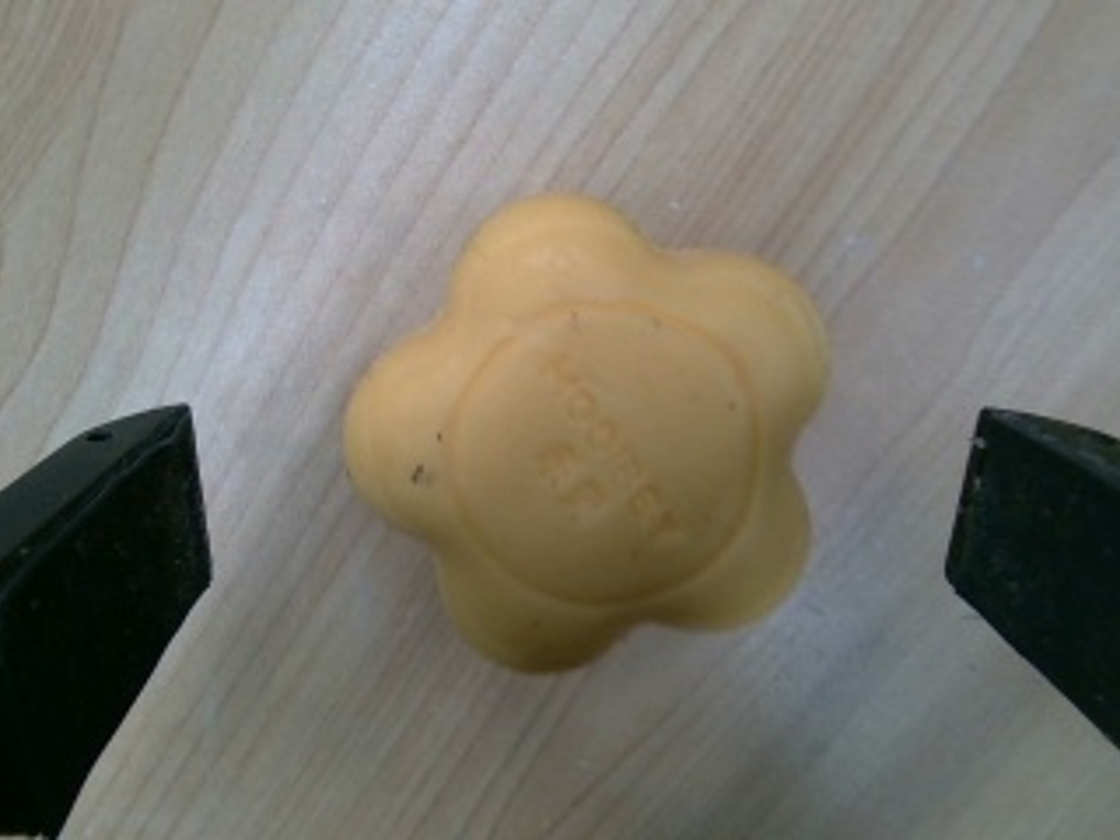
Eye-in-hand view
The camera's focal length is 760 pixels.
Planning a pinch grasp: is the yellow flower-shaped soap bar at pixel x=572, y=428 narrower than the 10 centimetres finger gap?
yes
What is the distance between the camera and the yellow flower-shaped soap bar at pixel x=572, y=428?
roughly 9.2 centimetres
